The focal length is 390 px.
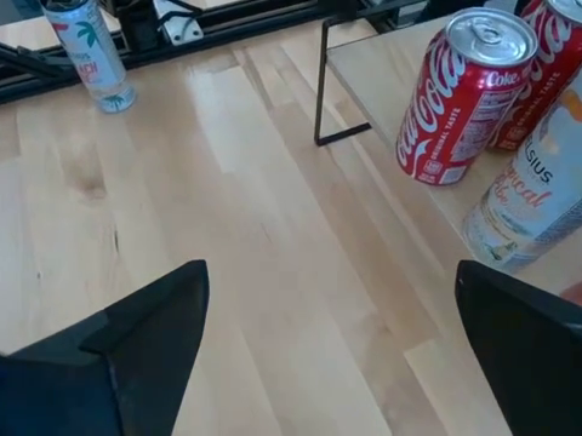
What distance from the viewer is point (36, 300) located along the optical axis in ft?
1.397

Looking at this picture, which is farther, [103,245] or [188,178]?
[188,178]

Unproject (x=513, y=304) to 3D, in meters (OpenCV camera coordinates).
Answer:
(0.047, 0.018, 0.083)

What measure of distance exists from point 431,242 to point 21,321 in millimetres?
458

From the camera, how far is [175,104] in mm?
573

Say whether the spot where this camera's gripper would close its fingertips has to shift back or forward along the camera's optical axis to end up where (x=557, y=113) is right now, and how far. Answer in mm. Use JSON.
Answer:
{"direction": "forward", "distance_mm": 88}

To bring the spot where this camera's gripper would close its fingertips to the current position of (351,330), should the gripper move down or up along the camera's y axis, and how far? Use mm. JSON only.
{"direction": "down", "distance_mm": 98}

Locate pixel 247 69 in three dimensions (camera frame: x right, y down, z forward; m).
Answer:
(-0.066, -0.230, 0.612)

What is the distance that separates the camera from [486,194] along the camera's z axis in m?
0.271

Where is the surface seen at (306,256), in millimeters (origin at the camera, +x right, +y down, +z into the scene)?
(18, 44, 453)

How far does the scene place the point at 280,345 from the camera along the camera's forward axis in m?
0.403

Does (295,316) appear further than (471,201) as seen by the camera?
Yes

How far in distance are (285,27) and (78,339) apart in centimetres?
69.2

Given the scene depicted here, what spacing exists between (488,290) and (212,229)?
404 mm

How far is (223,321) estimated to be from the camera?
0.415 meters

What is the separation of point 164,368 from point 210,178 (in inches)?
17.47

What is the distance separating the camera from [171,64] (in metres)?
0.617

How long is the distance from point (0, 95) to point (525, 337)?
2.295 ft

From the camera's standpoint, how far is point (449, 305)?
42.4 cm

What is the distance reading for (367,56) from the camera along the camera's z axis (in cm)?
40.7

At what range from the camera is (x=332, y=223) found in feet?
1.557

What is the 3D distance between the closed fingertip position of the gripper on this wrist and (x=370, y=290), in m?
0.338

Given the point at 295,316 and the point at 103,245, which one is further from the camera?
the point at 103,245

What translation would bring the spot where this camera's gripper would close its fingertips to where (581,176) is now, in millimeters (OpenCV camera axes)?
(134, -40, 86)

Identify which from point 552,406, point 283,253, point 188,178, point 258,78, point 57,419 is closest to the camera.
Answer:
point 57,419

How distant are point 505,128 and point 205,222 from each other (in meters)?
0.328

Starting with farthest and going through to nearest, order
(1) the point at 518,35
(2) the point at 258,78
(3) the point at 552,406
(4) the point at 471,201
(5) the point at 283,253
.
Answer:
(2) the point at 258,78 > (5) the point at 283,253 > (4) the point at 471,201 > (1) the point at 518,35 > (3) the point at 552,406
